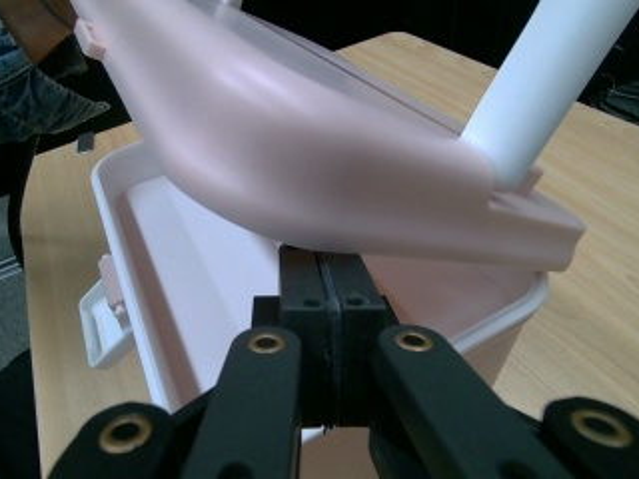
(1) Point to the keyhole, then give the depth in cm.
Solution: I can't find the keyhole in this picture.
(2) Locate the box with one point.
Solution: (184, 260)
(3) From where the camera stands, is the spot at pixel (144, 266) or the spot at pixel (62, 412) closer?
Solution: the spot at pixel (144, 266)
